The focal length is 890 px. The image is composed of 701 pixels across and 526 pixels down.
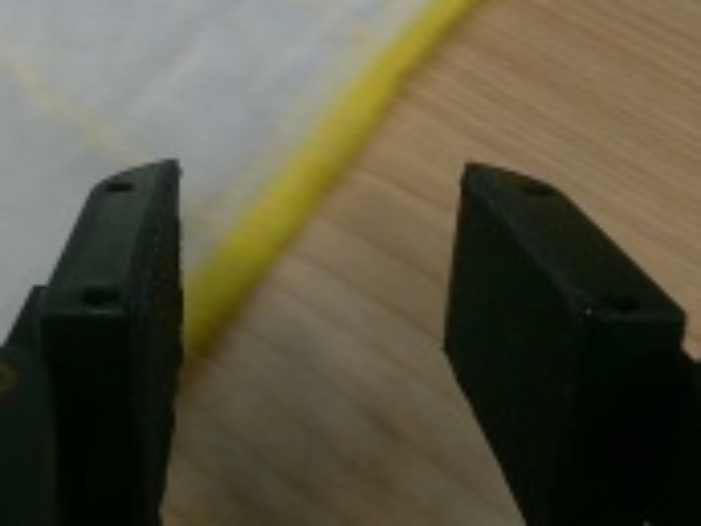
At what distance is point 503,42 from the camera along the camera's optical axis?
0.526 feet

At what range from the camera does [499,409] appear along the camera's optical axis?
3.40 inches

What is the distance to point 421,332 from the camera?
0.130m

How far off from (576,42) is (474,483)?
3.33 inches

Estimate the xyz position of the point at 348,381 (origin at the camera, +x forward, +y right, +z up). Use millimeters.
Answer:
(124, -1, -16)

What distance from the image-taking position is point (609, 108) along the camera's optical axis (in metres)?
0.158

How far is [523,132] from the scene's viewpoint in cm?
15.1

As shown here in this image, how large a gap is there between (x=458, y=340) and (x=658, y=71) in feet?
0.299

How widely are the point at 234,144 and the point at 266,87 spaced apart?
0.013 m

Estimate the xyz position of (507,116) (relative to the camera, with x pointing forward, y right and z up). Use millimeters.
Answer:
(152, 26, 25)

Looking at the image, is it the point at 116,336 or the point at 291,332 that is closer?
the point at 116,336

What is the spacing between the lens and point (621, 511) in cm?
7.8

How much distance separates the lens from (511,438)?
0.275 feet

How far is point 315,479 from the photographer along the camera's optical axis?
11.6cm

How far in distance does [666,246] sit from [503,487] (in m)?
0.049

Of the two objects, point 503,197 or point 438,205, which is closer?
point 503,197

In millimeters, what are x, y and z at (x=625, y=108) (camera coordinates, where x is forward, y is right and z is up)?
(158, 47, 27)

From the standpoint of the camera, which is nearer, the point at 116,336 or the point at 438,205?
the point at 116,336

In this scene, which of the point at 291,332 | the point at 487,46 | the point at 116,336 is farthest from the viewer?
the point at 487,46

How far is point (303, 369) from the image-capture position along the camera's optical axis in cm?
12.3

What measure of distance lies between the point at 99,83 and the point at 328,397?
0.203ft

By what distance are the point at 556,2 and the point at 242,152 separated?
70 millimetres

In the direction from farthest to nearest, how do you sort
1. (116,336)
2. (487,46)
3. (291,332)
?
1. (487,46)
2. (291,332)
3. (116,336)
